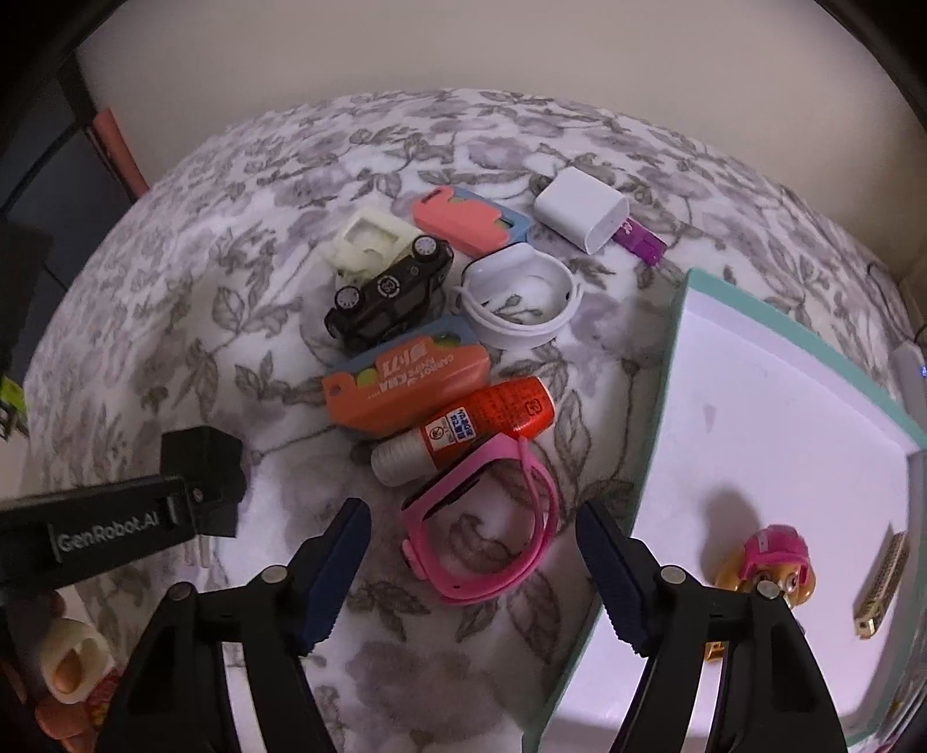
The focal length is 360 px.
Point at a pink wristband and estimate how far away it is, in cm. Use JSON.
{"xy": [493, 533], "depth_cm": 13.6}
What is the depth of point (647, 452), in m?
0.123
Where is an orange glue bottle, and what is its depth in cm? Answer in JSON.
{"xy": [481, 423], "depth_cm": 13.5}
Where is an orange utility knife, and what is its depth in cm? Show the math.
Position in the image: (406, 380)
Opposite edges: (330, 417), (484, 347)
Size in the image = sqrt((484 - 330)^2 + (417 - 347)^2) = 169 px
Actual size ≈ 6.9 cm
Depth = focal length * actual size / size in the image = 360 * 6.9 / 169 = 14.7 cm
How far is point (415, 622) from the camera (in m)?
0.123
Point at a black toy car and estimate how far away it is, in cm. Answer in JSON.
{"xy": [394, 290], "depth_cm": 15.3}
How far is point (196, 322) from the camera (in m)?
0.197
